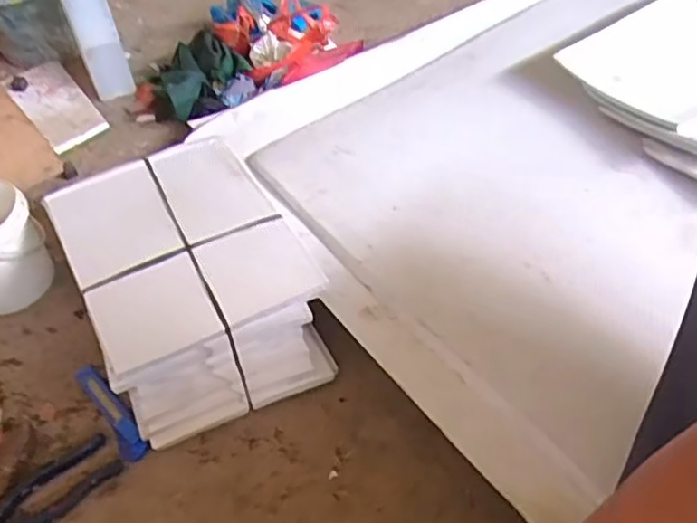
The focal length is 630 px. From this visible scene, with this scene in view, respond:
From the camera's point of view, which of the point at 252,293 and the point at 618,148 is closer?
the point at 252,293

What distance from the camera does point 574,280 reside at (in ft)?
2.287

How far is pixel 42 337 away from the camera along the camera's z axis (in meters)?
0.724

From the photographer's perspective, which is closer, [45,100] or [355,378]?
[355,378]

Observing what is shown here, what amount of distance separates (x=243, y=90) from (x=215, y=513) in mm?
591

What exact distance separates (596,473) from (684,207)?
0.351 m

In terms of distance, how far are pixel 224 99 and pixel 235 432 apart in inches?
19.86

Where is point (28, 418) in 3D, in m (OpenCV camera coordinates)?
(-0.336, 0.165, 0.656)

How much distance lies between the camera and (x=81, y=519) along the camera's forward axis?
1.954 ft

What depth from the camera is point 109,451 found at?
2.073 feet

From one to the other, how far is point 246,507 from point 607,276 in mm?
456

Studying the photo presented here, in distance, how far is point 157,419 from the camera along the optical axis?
625 mm

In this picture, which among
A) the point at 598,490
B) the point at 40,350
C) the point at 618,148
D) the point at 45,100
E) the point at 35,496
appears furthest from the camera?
the point at 45,100

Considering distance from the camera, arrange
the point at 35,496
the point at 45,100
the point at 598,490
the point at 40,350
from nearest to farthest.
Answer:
the point at 598,490
the point at 35,496
the point at 40,350
the point at 45,100

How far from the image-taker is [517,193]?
0.775 m

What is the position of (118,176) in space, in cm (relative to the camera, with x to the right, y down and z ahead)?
(-26.3, -9.7, 71.3)

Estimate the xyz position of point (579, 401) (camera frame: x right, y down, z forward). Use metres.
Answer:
(0.224, 0.136, 0.606)

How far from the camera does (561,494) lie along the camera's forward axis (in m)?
0.542

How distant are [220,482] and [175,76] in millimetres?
573

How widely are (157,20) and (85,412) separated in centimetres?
77.6

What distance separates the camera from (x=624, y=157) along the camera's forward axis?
79.2 cm

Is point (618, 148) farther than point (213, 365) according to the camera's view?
Yes

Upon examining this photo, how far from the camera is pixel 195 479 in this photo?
61.8 cm
